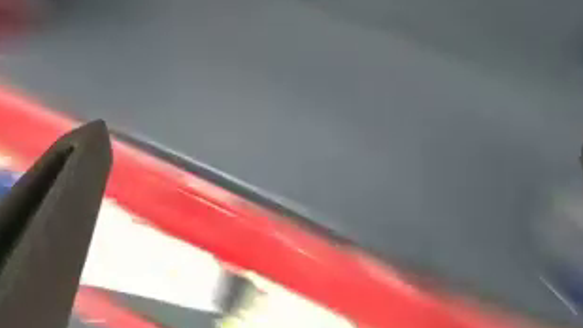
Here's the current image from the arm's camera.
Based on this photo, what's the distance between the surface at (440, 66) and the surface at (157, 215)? about 6.8 in
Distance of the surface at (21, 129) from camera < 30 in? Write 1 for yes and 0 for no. 1
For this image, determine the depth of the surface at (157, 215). about 12.4 in
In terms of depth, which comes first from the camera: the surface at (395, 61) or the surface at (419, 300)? the surface at (419, 300)
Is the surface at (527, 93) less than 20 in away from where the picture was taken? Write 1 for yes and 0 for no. 1
